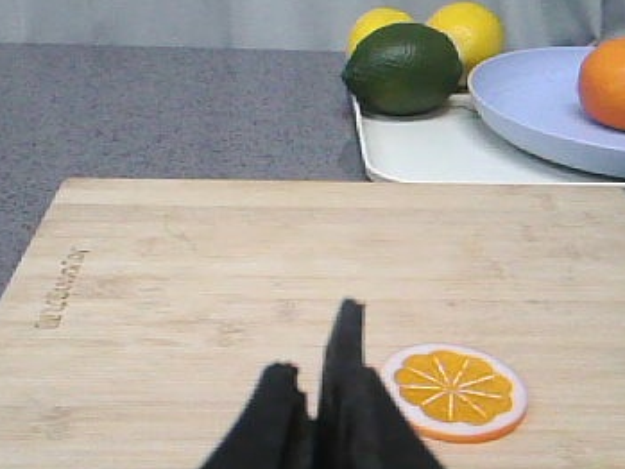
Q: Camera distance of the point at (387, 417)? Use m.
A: About 0.101m.
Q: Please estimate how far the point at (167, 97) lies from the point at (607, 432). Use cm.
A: They're about 46.4cm apart.
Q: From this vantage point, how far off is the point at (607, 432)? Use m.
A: Looks like 0.331m.
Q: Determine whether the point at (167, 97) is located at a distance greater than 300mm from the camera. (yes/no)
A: yes
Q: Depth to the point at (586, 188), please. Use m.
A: The depth is 0.521m.
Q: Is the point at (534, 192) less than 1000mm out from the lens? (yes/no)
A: yes
